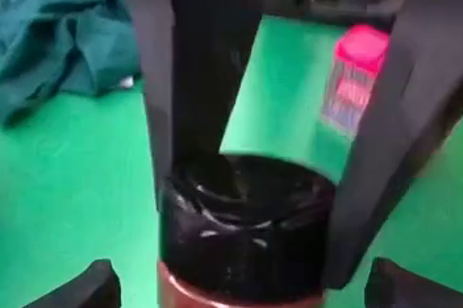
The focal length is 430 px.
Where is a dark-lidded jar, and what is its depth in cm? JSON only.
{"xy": [246, 203], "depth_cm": 9.1}
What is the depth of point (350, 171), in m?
0.084
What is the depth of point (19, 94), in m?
0.434
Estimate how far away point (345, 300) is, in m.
0.328
